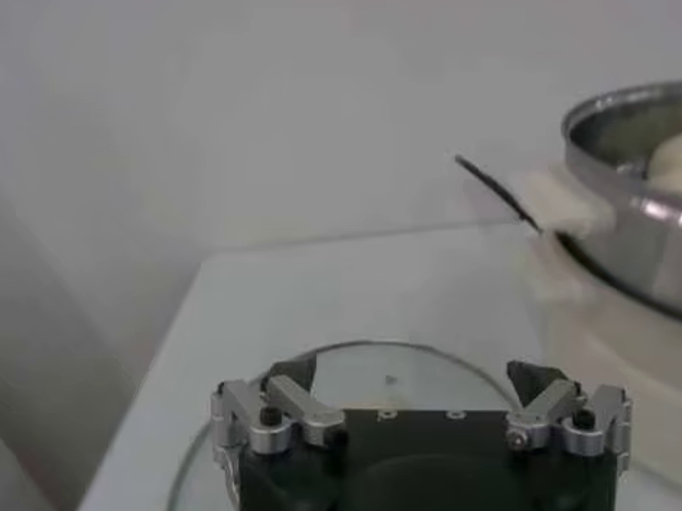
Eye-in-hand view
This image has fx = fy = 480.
Question: Need the farther of the spot at pixel (x=516, y=446) and the spot at pixel (x=301, y=241) from the camera.
Answer: spot at pixel (x=301, y=241)

Question: Is the spot at pixel (x=77, y=322) nearer than 36 centimeters to the camera or not? (Y/N)
Answer: N.

Question: What distance separates the spot at pixel (x=221, y=87) from the spot at pixel (x=536, y=315), in centimeters?
Answer: 44.6

Question: Looking from the camera, how much further away is the spot at pixel (x=220, y=228) than the spot at pixel (x=536, y=315), in centimeters?
Answer: 17.4

Question: Need depth of the spot at pixel (x=460, y=292) from the camera. Use centimeters.
Answer: 54.2

Question: depth of the spot at pixel (x=221, y=87)
Use centimeters.
Answer: 57.6

